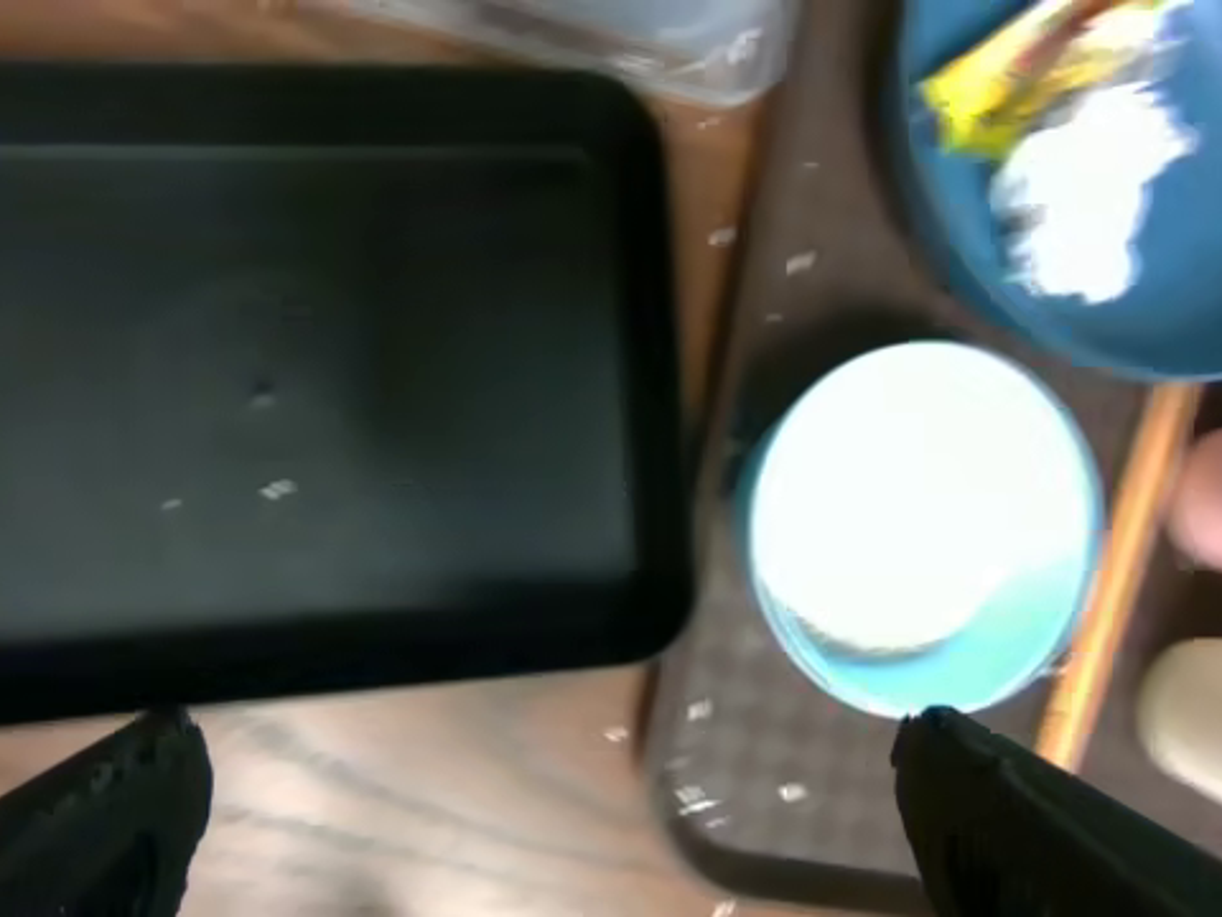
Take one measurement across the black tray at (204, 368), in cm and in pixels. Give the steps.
Real size ≈ 19.8 cm
Edges: (210, 67), (210, 699)
Size in the image = 699 - 67 = 632 px
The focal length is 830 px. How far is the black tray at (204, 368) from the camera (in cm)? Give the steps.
Depth = focal length * real size / size in the image = 830 * 19.8 / 632 = 26.0 cm
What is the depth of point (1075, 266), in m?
0.310
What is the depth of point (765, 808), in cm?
30.2
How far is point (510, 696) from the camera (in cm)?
29.0
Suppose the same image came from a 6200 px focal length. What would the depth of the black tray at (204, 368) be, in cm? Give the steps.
Depth = focal length * real size / size in the image = 6200 * 19.8 / 632 = 194.2 cm
